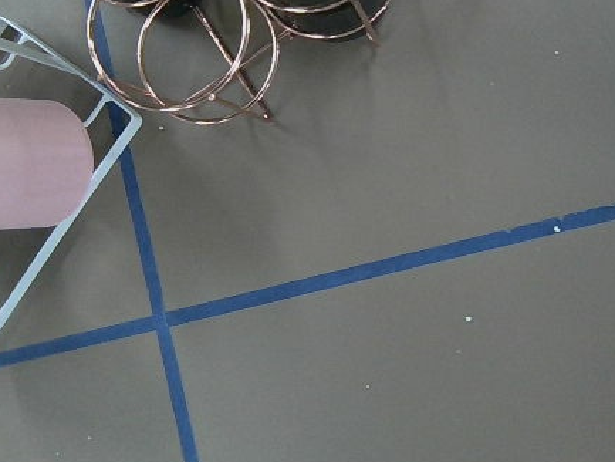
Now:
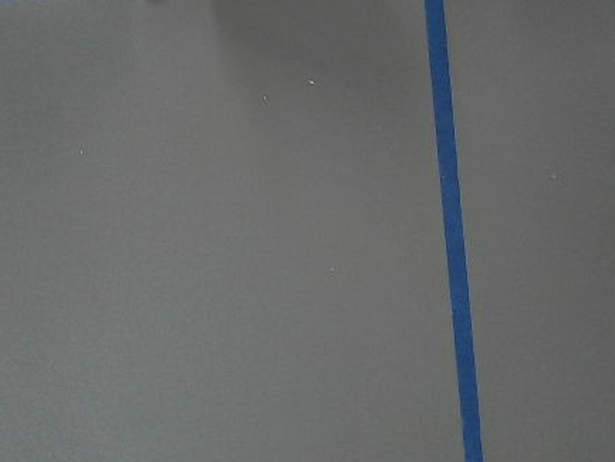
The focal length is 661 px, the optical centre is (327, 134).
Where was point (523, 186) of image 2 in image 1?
out of view
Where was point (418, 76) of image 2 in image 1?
[167, 424]
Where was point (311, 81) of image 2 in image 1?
[89, 437]
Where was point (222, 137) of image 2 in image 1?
out of view
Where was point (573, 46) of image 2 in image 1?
[281, 387]
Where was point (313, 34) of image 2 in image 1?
[86, 400]
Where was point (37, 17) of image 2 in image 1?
out of view
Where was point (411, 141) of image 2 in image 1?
out of view
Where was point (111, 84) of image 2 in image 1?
out of view
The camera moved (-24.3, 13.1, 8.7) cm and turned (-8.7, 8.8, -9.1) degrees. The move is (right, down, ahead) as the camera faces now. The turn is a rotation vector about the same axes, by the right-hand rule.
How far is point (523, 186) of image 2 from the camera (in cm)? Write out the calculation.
Same point in image 1: out of view, so can't triangulate
Depth ≈ 34.7 cm
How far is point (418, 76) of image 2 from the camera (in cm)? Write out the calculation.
Same point in image 1: (167, 424)
Lens distortion: small
With the camera's turn undone = (167, 424) rotated by (8.7, -8.8, 9.1) degrees = (29, 287)
Shift in x = 29 - 418 = -389 px
Pixels from centre = 29 - 327 = -298 px
Depth = (focal length * move right - pixels from centre * move ahead) / shift = (661 * (-24.3) - (-298) * 8.7) / (-389) = (-16062.3 - (-2592.6)) / (-389) = -13469.7 / (-389) = 34.6 cm
